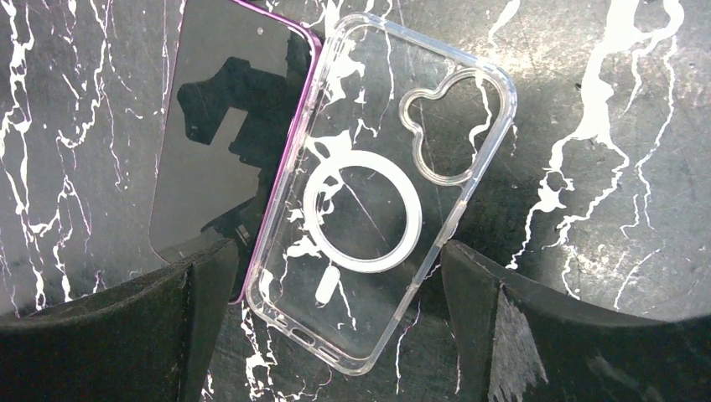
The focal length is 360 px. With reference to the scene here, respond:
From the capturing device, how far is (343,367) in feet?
0.619

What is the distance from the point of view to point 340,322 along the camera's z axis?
0.182 meters

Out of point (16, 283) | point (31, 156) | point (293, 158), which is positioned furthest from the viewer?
point (16, 283)

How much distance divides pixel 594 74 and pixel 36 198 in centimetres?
33.8

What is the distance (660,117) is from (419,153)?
7.9 cm

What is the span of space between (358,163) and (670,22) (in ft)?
0.370

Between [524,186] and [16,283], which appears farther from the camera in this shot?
[16,283]

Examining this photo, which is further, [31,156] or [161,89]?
[31,156]

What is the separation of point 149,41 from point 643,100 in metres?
0.216

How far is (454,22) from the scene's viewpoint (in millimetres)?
131

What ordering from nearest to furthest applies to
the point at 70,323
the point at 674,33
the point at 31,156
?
the point at 70,323 < the point at 674,33 < the point at 31,156

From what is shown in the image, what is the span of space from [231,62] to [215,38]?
0.046 ft

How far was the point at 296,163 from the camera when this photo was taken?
0.553ft

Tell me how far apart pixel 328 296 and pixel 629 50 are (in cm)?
15.4

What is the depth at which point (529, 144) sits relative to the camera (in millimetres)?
132

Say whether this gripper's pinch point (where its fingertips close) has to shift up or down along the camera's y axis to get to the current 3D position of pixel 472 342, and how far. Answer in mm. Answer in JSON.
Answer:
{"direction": "down", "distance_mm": 25}

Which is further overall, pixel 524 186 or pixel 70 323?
pixel 524 186

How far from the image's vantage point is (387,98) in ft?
0.481

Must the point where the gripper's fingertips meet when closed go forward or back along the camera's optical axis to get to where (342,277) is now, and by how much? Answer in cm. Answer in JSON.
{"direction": "forward", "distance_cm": 2.5}

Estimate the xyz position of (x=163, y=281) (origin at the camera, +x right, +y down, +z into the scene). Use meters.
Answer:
(-0.051, 0.021, 0.096)

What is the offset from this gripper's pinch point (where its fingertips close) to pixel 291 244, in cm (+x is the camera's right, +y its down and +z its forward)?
(-2.4, 0.2, 3.2)

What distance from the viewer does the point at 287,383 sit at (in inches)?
8.16

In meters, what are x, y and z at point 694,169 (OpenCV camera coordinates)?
(0.109, -0.011, 0.116)

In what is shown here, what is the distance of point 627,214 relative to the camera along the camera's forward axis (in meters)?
0.125

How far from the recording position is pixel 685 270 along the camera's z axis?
0.404ft

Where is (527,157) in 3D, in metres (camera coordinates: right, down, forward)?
(0.063, -0.017, 0.133)

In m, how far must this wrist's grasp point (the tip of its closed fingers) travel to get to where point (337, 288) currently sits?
0.037
